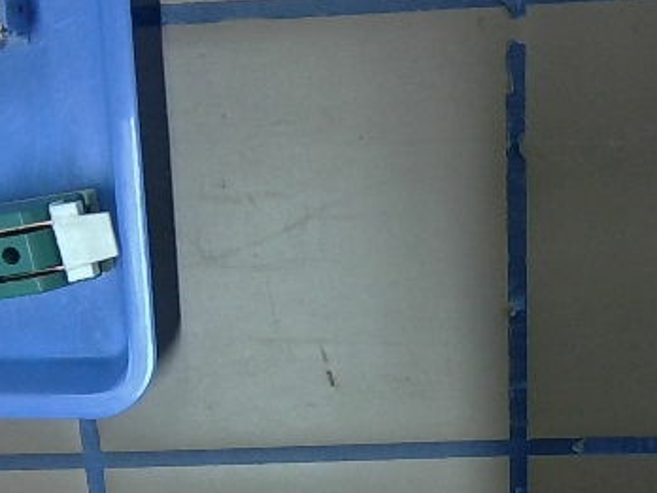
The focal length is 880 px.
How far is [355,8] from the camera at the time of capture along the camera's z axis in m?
0.44

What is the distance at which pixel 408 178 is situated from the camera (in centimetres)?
45.2

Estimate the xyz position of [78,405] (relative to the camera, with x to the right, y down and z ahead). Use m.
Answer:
(-0.131, 0.083, 0.462)

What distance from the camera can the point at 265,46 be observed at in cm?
44.6

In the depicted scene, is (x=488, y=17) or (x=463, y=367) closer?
(x=488, y=17)

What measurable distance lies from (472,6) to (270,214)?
14.5 cm

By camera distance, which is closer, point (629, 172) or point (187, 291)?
point (629, 172)

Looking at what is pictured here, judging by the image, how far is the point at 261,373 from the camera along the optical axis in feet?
1.58

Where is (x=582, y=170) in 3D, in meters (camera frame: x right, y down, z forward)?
(0.129, -0.038, 0.443)

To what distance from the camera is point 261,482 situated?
49.3 centimetres

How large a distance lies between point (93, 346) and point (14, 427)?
7.0 centimetres

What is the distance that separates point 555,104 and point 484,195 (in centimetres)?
5.7

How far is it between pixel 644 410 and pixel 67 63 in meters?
0.35

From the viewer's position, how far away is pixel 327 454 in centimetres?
48.6

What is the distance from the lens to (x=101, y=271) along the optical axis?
17.74 inches

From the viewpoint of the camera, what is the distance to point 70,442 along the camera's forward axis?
1.638ft

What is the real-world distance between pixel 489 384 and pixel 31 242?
0.809 ft

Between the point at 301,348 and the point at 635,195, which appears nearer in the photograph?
the point at 635,195

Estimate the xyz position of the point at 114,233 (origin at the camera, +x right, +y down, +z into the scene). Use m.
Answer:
(-0.106, -0.006, 0.442)

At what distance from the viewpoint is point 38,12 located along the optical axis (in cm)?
45.4

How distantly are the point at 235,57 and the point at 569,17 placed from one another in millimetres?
166
